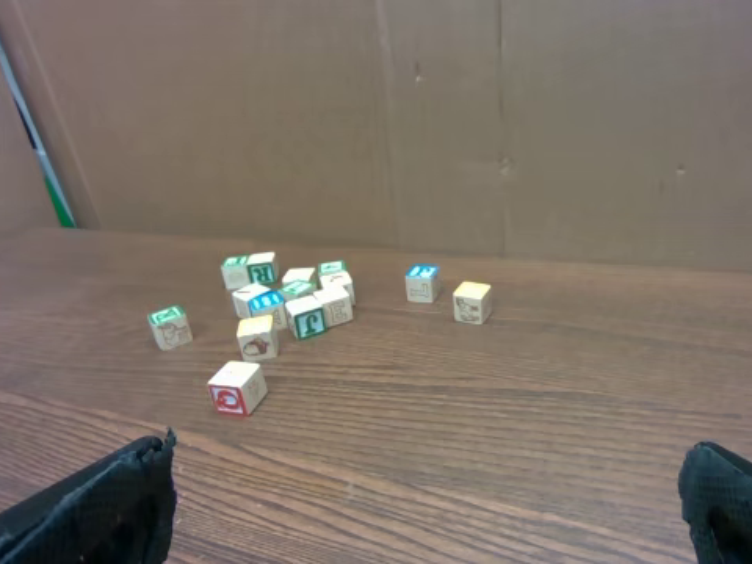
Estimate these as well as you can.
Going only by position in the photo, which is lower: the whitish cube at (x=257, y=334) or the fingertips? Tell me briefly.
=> The fingertips are lower in the photo.
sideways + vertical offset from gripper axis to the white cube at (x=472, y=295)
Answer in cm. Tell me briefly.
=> Go 3.0 cm to the right and 14.7 cm down.
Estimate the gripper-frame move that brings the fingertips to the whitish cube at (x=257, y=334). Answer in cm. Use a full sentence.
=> It's 16.6 cm to the left, 16.4 cm down and 32.5 cm forward.
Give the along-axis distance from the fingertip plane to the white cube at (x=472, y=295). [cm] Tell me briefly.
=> Roughly 37.0 cm ahead of the tips.
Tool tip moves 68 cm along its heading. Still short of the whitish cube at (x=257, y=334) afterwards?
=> No
